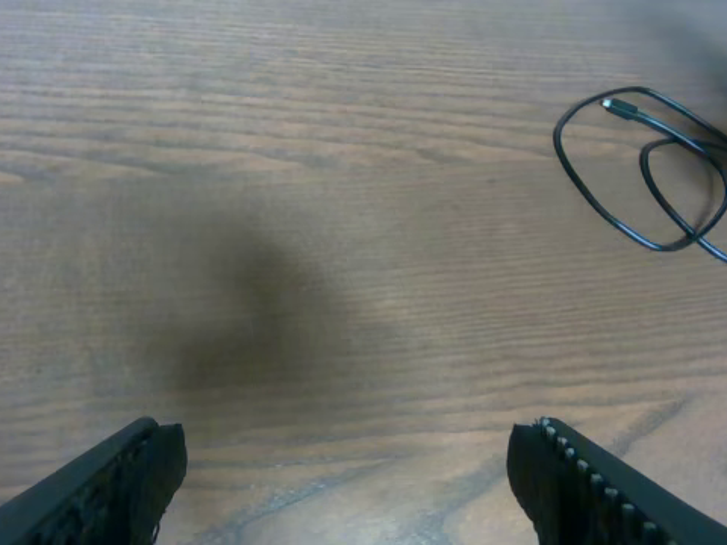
> what depth is the spot at pixel 323,377 at
Use cm. Round it.
approx. 26 centimetres
> Is the spot at pixel 99,38 more than 60 centimetres from where the picture was taken? Reply YES or NO.
NO
> For my depth test, please say which of the spot at pixel 705,87 and the spot at pixel 188,115 is the farther object.
the spot at pixel 705,87
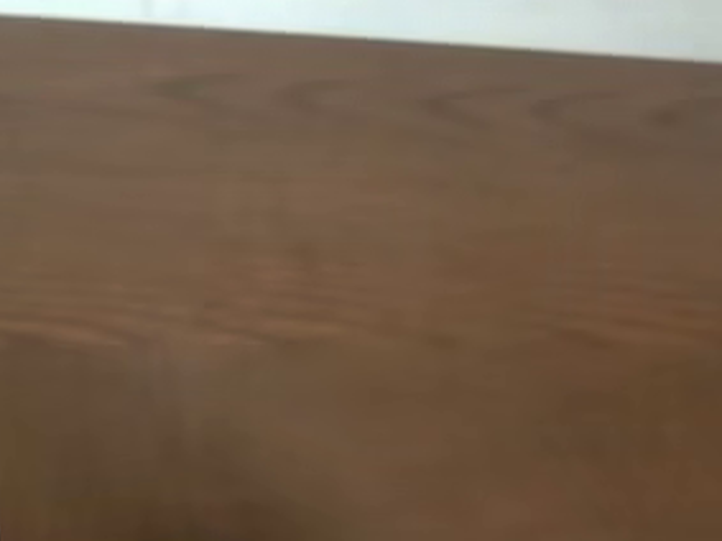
> what depth is the spot at pixel 434,297 at
Use cm. Round it.
approx. 49 centimetres
> Is the spot at pixel 452,213 more than 120 centimetres from where the picture was taken? Reply YES or NO.
NO
> For my depth test, please say which of the spot at pixel 432,164 and the spot at pixel 692,386 is the farther object.
the spot at pixel 432,164
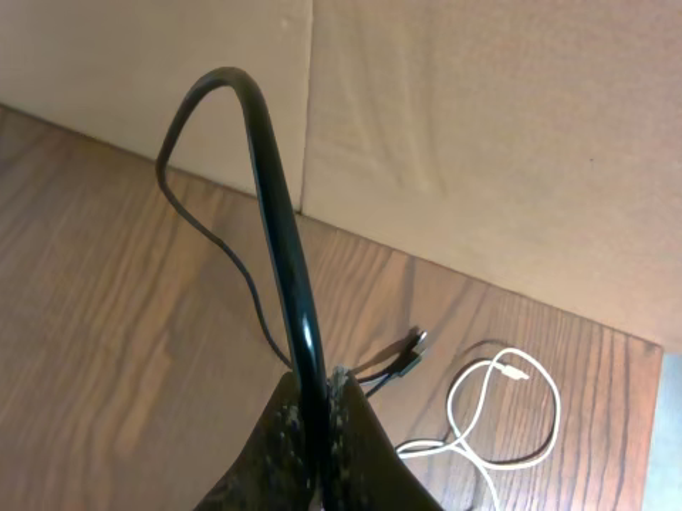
> what depth is the spot at pixel 51,242 at
Use cm. Round it.
approx. 45 centimetres
> Is the spot at pixel 33,354 more than 20 centimetres from where the picture was taken? Reply YES or NO.
YES
> For my depth test, please say which of the spot at pixel 165,254 and the spot at pixel 637,34 is the farther object.
the spot at pixel 165,254
